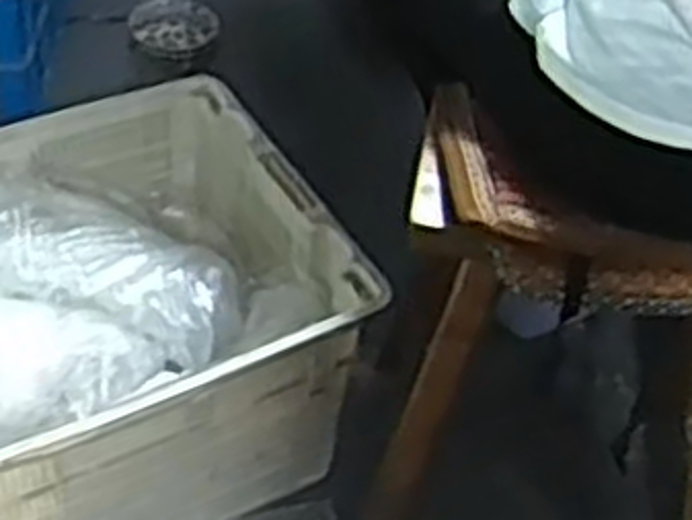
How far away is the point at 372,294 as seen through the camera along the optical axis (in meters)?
1.396

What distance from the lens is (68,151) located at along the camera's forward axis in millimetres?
1611

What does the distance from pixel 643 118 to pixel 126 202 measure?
705 mm

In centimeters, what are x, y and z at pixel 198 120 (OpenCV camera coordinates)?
(-17.7, -16.7, 159.9)

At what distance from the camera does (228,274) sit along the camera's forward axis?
4.726 ft

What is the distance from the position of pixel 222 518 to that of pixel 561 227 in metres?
0.589

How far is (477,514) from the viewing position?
152.9 centimetres

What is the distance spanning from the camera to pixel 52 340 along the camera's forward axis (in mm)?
1327

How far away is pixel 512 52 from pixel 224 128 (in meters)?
0.465

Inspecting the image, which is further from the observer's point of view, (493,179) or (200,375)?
(200,375)

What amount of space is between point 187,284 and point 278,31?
2.949 feet

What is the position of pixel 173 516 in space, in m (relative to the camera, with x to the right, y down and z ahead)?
(-0.189, 0.282, 1.440)

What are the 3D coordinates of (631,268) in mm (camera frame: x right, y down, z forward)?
(246, 8, 1139)

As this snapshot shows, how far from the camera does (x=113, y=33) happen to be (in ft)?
7.002

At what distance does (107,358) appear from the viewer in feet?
4.368

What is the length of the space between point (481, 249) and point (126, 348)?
39.7cm

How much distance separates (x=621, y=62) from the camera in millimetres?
1042

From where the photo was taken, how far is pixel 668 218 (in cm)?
122.1

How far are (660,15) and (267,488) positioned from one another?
0.755m
